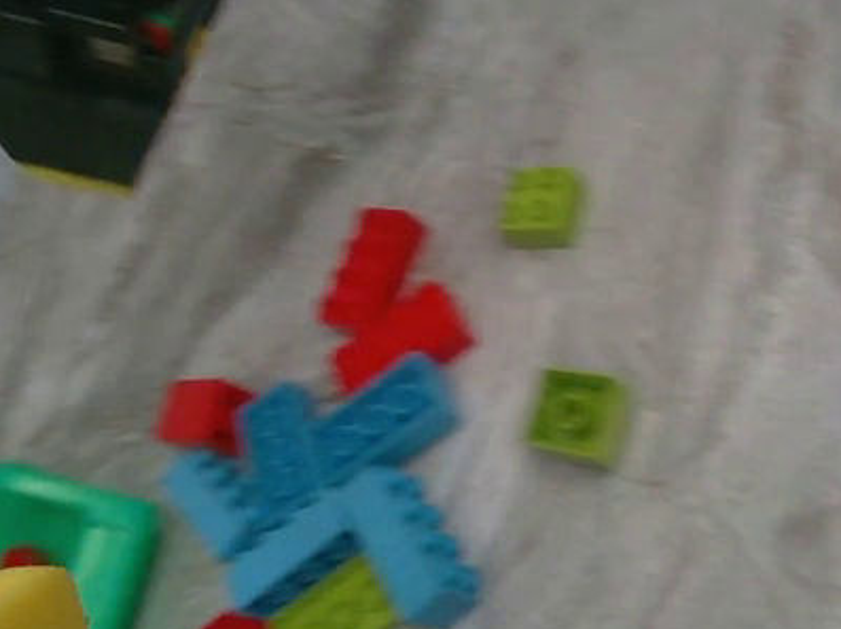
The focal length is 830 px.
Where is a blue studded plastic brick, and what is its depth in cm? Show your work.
Position in the image: (433, 587)
Edge pixels: (363, 470), (455, 622)
Size in pixels = sqrt((455 - 363)**2 + (622 - 470)**2) = 178 px
True size ~ 6.9 cm
Depth = focal length * true size / size in pixels = 830 * 6.9 / 178 = 32.2 cm
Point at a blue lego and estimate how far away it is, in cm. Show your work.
Position in the image: (299, 551)
Edge pixels: (268, 532), (308, 585)
Size in pixels = sqrt((308 - 268)**2 + (585 - 532)**2) = 66 px
True size ~ 2.7 cm
Depth = focal length * true size / size in pixels = 830 * 2.7 / 66 = 34.0 cm
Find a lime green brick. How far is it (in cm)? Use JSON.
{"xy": [342, 615], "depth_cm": 33.9}
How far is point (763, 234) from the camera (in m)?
0.326
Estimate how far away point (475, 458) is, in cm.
34.9
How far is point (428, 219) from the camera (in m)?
0.422
